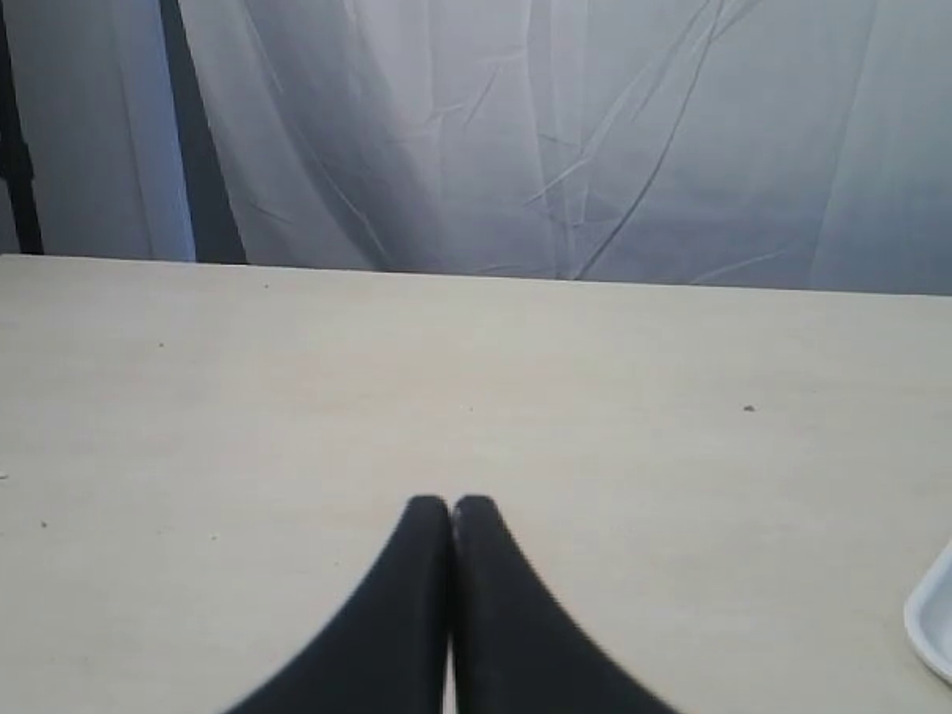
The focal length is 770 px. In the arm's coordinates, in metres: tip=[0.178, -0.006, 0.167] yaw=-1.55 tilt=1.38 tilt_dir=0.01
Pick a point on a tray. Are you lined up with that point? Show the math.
Tray: at (929, 606)
Spot straight below the gripper: below the picture
Gap right in the picture ≈ 0.224 m
Gap up in the picture ≈ 0.152 m
Picture right, in the arm's axes = (cos(yaw), sin(yaw)) = (cos(-1.55), sin(-1.55)) = (0.021, -1.000)
Picture up, in the arm's axes = (-sin(yaw), cos(yaw)) = (1.000, 0.021)
Move = gap right × picture right + gap up × picture up = 0.224 × (0.021, -1.000) + 0.152 × (1.000, 0.021) = (0.157, -0.221) m
Goal = tip + move = (0.178, -0.006) + (0.157, -0.221) = (0.335, -0.227) m
Length of the move = √(0.157² + (-0.221)²) = 0.271 m
Lined up (within 0.02 m)? 0.271 ≥ 0.02, so no
